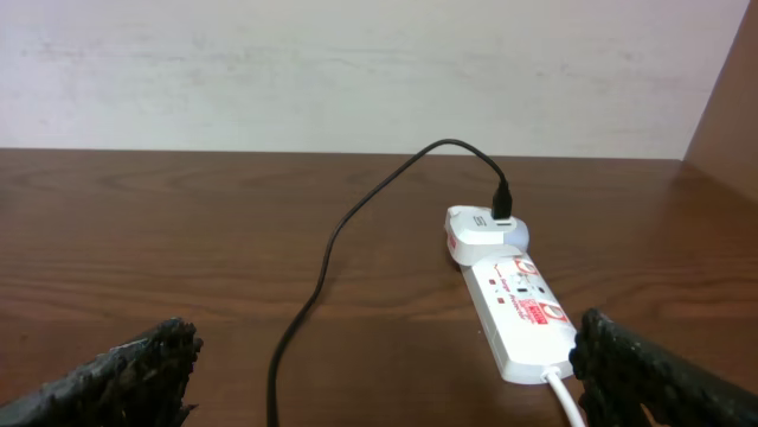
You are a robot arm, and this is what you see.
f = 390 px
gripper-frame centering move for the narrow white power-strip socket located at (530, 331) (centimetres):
11.2 to the right / 12.4 down
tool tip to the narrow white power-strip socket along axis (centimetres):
14.7
